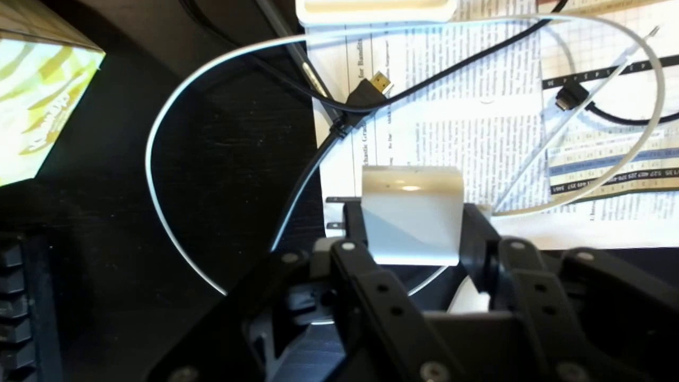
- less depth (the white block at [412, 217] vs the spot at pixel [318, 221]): the white block at [412, 217]
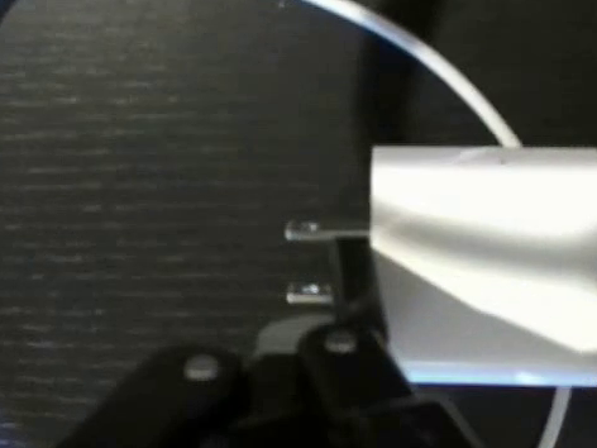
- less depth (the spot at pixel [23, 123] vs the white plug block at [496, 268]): the white plug block at [496, 268]
